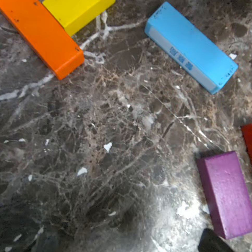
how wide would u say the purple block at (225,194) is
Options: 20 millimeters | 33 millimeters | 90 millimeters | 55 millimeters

33 millimeters

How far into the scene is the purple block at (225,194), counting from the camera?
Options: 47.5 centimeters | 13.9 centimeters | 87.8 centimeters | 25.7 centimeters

13.9 centimeters

